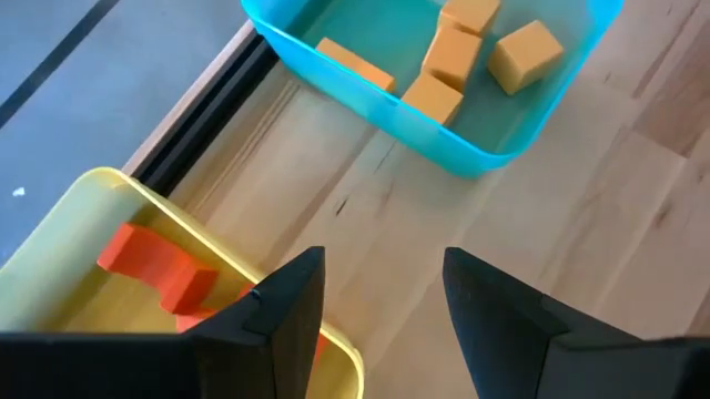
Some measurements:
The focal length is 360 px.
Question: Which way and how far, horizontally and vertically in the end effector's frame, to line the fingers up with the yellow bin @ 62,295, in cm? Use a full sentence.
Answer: It's 20.3 cm left and 8.1 cm down in the gripper's frame.

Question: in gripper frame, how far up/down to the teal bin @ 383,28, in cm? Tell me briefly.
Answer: Shift 8.7 cm up.

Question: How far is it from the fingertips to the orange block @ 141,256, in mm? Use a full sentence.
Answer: The Euclidean distance from the gripper fingertips to the orange block @ 141,256 is 185 mm.

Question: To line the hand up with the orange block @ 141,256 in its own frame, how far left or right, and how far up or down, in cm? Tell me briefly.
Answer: Move 14.6 cm left and 5.2 cm down.

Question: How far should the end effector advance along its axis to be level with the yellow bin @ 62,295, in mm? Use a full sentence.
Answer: Along the tool axis, the yellow bin @ 62,295 sits beyond the tool tip by 100 mm.

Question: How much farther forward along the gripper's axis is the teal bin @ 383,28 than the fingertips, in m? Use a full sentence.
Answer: The gripper's remaining advance to be level with the teal bin @ 383,28 is 0.204 m.

